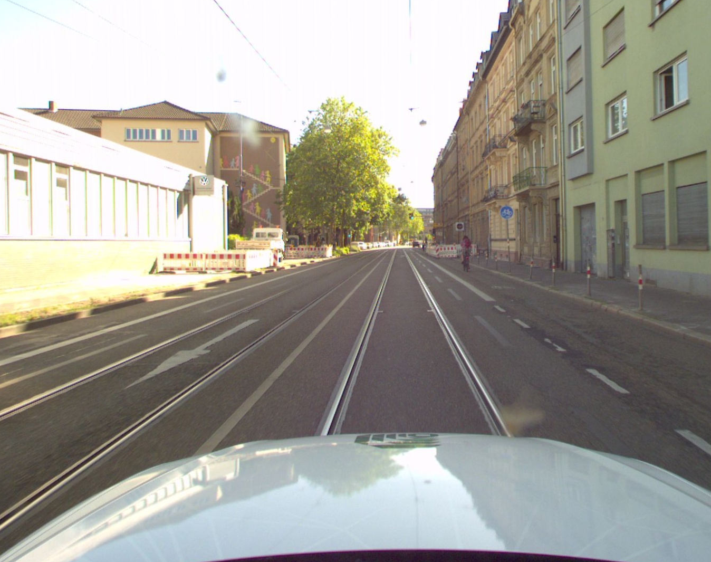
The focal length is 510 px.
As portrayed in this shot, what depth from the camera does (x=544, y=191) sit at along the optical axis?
25.0 metres

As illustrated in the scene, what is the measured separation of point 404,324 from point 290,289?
815 centimetres

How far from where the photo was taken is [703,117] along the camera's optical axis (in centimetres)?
1170

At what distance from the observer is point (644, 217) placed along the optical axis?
50.4 ft

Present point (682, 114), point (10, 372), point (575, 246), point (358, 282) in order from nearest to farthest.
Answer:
1. point (10, 372)
2. point (682, 114)
3. point (358, 282)
4. point (575, 246)

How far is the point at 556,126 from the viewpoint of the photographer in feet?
74.6

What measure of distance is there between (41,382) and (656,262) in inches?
587

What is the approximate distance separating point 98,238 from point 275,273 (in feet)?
28.0

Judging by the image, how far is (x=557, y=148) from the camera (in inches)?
907

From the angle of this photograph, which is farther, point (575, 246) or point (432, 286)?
point (575, 246)

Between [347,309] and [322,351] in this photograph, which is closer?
[322,351]

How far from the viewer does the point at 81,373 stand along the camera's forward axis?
647 cm

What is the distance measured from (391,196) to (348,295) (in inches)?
2093

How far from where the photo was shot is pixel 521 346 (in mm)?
7402

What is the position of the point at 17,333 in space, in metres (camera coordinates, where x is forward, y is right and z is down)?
(10.16, -6.28, 0.93)

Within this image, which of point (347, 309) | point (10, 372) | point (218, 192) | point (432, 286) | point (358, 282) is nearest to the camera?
point (10, 372)

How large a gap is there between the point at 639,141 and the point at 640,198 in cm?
174

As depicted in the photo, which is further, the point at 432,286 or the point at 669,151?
the point at 432,286

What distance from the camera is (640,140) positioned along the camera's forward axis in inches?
591

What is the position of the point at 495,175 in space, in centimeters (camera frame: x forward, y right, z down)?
(3817, 1091, -805)

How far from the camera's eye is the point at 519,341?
777 centimetres

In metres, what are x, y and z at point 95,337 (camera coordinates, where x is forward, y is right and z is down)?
(9.13, -4.36, 0.92)

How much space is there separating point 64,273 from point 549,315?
1759 centimetres
